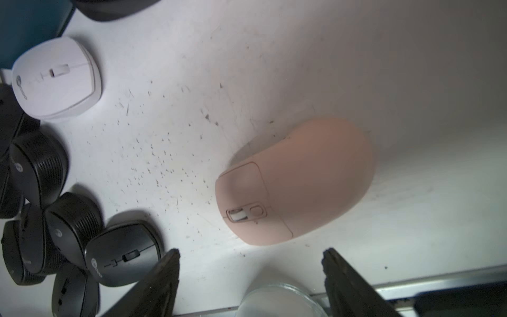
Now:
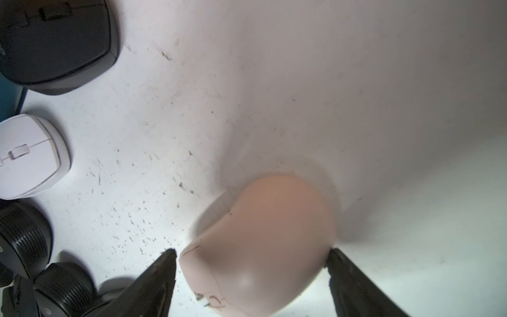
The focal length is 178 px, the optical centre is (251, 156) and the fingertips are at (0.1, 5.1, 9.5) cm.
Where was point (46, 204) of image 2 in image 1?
[68, 135]
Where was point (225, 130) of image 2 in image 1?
[257, 65]
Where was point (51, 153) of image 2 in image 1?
[89, 77]
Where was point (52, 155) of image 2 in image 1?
[89, 79]
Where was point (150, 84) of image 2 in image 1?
[194, 18]
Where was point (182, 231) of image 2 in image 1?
[201, 162]
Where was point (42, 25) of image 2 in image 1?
out of view
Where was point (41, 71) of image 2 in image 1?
out of view
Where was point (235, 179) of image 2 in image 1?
[260, 112]
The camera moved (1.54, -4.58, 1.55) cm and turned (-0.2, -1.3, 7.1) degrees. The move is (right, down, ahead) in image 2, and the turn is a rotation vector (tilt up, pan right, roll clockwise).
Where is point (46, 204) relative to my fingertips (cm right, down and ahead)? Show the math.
Same point in image 1: (68, 135)
Lens distortion: small, but non-square pixels can throw off triangulation
Estimated depth: about 19.3 cm
Right of the camera: about -22.3 cm
Down from the camera: about 4.9 cm
Offset = (right, down, depth) - fingertips = (-22.3, 4.9, 19.3) - (0.1, 5.1, 9.5) = (-22.4, -0.2, 9.8) cm
Would closing now pinch that exact spot? no
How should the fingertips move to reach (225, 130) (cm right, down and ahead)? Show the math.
Same point in image 1: (257, 65)
Lens distortion: small
Corrected for the turn = (257, 65) rotated by (0.2, 1.3, -7.1) degrees = (250, 64)
Parallax in y = 64 - 130 = -66 px
Pixels from centre = 64 - 156 = -92 px
Depth = (focal length * move down - pixels from centre * move ahead) / parallax = (178 * (-4.58) - (-92) * 1.55) / (-66) = (-815.24 - (-142.6)) / (-66) = -672.64 / (-66) = 10.2 cm
Right of the camera = (x - centre x) * depth / focal length = (225 - 251) * 10.2 / 178 = -1.5 cm
Down from the camera = (y - centre y) * depth / focal length = (130 - 156) * 10.2 / 178 = -1.5 cm
Offset = (right, down, depth) - fingertips = (-1.5, -1.5, 10.2) - (0.1, 5.1, 9.5) = (-1.6, -6.6, 0.7) cm
Would closing now pinch that exact spot? no
